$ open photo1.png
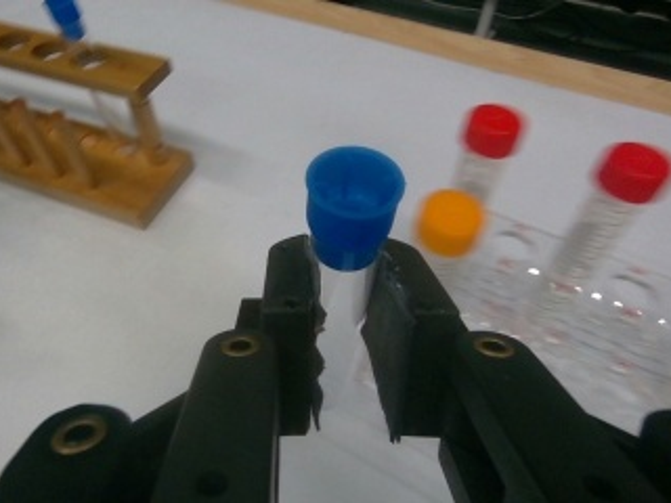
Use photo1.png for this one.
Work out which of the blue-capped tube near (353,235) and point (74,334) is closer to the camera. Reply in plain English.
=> When the blue-capped tube near (353,235) and point (74,334) are compared by distance to the camera, the closer is the blue-capped tube near (353,235).
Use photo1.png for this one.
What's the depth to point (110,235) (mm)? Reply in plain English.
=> Relative to the camera, point (110,235) sits at a depth of 286 millimeters.
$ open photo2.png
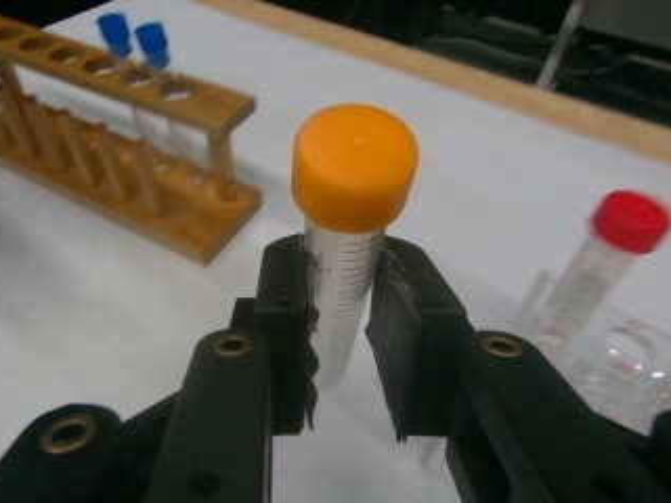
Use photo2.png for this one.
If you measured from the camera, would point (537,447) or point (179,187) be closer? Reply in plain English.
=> Between point (179,187) and point (537,447), the nearer to the camera turns out to be point (537,447).
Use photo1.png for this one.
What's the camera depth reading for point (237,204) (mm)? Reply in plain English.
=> Point (237,204) is at a depth of 310 millimeters.
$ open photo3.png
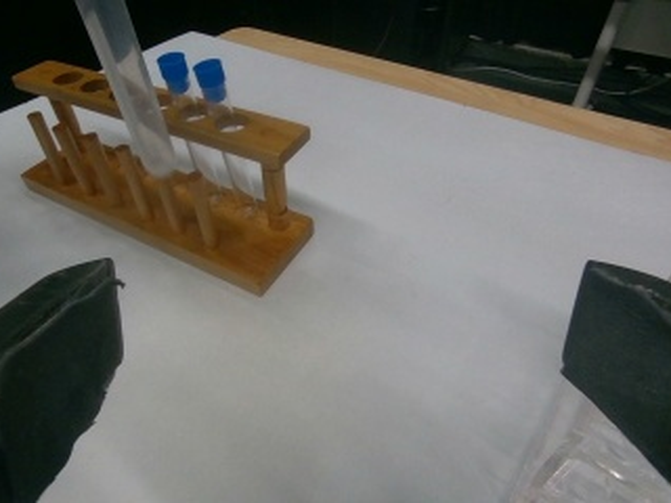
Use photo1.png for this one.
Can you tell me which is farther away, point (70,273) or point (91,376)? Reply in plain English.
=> Between point (70,273) and point (91,376), the one lying at greater depth is point (70,273).
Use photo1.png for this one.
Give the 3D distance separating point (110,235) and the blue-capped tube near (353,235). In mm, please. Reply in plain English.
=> The actual distance between point (110,235) and the blue-capped tube near (353,235) is close to 261 millimeters.
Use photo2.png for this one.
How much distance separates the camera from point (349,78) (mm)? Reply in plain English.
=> Relative to the camera, point (349,78) sits at a depth of 452 millimeters.
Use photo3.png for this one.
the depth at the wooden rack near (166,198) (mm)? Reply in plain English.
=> The estimated depth of the wooden rack near (166,198) from the camera is 281 millimeters.
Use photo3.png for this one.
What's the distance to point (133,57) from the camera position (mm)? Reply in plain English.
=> The depth of point (133,57) is 167 millimeters.
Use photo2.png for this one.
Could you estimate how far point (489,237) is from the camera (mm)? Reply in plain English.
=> The distance from the camera to point (489,237) is 321 millimeters.
